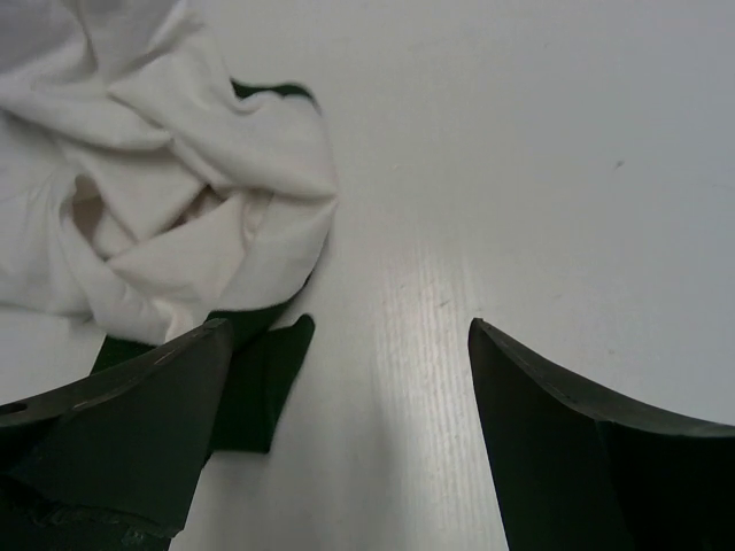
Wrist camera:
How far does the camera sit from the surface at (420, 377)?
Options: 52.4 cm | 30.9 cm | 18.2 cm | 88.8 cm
30.9 cm
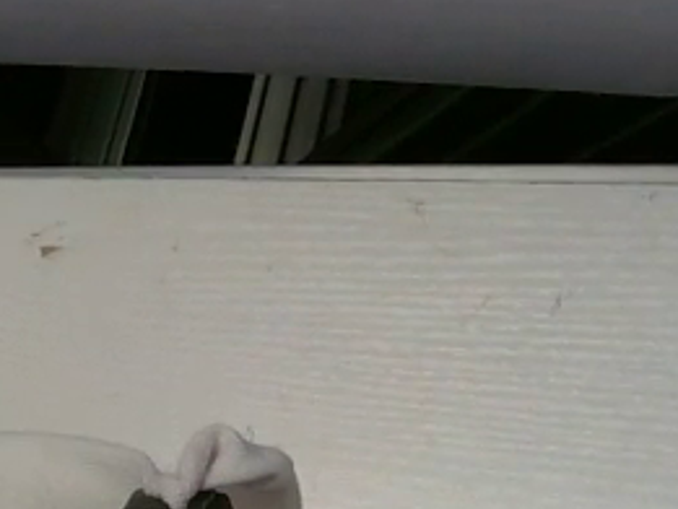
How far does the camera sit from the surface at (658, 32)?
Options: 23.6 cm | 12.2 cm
23.6 cm
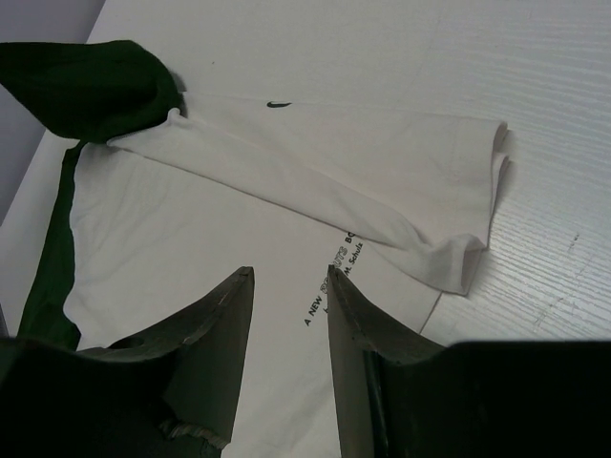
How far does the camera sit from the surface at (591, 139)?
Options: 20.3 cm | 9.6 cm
20.3 cm
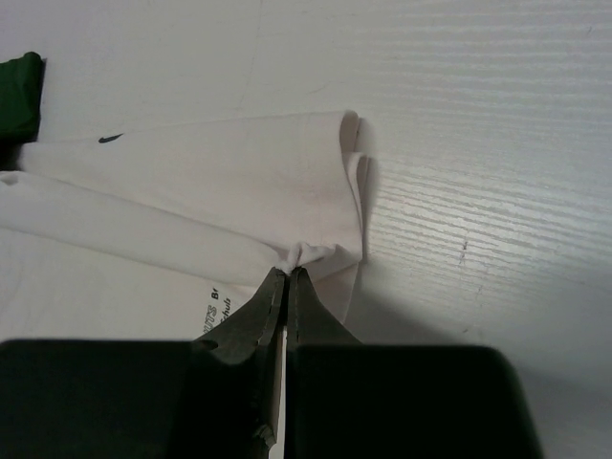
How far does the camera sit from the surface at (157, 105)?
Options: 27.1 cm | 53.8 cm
27.1 cm
